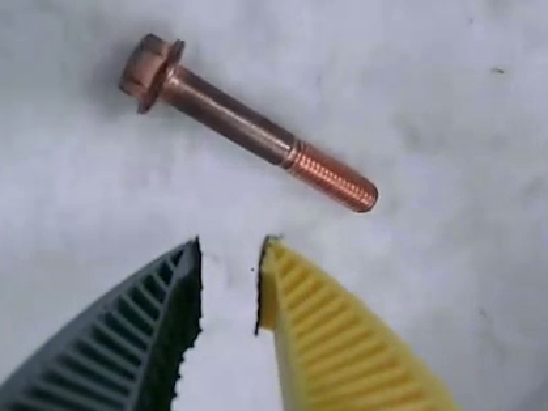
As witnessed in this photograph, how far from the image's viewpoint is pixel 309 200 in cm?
17.1

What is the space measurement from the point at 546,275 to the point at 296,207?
8.2 centimetres

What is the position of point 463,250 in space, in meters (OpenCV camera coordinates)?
(0.057, 0.013, 0.182)

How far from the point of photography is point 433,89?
163 mm

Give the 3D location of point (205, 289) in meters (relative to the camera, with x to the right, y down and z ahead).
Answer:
(-0.020, 0.025, 0.177)

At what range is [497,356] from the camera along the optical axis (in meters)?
0.20

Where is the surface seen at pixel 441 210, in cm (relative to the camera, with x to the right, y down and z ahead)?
(4.9, 0.1, 17.7)

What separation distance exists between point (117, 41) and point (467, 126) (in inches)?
3.89

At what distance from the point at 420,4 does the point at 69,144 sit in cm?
10.0

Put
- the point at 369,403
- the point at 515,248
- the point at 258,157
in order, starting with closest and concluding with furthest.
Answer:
1. the point at 369,403
2. the point at 258,157
3. the point at 515,248

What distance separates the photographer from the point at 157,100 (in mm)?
147

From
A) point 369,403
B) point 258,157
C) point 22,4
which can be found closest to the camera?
point 369,403

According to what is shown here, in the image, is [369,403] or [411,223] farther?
[411,223]

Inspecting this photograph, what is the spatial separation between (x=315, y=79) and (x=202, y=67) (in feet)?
0.10

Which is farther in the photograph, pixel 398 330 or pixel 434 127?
pixel 398 330

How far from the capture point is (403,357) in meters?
0.10

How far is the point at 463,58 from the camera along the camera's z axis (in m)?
0.16

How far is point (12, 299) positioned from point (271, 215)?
0.259ft

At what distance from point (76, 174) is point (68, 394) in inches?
3.34

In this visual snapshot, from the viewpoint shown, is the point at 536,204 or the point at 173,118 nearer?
the point at 173,118

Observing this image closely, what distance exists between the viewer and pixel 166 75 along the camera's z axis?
0.14 metres

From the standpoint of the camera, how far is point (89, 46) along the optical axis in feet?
0.48

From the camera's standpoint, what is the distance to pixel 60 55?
0.15m
